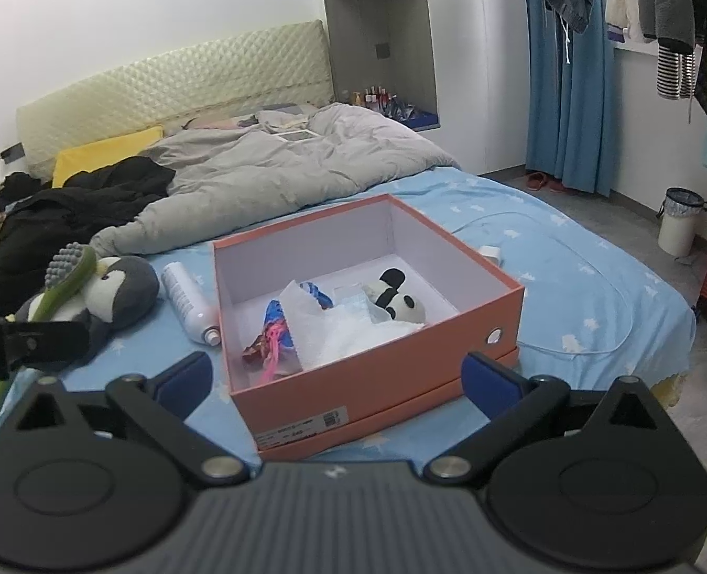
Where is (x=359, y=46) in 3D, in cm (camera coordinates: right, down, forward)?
(4.8, -140.4, 196.7)

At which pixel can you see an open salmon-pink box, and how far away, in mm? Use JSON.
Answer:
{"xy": [373, 384], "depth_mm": 356}

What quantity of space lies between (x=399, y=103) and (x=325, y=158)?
1.186 m

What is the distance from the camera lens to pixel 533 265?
24.48 inches

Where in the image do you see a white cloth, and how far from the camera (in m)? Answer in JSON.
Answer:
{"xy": [332, 331], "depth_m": 0.467}

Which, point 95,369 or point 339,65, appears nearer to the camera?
point 95,369

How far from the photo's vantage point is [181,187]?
3.196 feet

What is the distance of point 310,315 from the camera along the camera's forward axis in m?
0.464

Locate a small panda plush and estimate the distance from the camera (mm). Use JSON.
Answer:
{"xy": [402, 302], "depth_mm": 488}

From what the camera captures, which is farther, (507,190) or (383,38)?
(383,38)

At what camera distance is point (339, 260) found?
67.6 centimetres

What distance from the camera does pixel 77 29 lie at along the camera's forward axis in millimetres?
1360

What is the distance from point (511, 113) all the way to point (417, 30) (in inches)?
31.02

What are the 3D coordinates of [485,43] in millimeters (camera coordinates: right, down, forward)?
(751, -1340, 1771)

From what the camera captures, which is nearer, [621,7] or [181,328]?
[181,328]

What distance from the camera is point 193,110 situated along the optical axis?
1802mm

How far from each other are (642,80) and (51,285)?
2.494 meters

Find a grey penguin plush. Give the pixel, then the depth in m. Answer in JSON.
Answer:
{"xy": [122, 289], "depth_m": 0.570}

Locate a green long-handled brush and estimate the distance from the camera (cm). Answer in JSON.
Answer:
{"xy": [64, 279], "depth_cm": 51.4}

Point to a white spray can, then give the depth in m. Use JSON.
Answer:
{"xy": [187, 300], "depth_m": 0.574}

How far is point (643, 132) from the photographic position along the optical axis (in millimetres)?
1578

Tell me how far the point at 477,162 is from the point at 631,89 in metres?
1.070

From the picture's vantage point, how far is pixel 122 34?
1494 mm
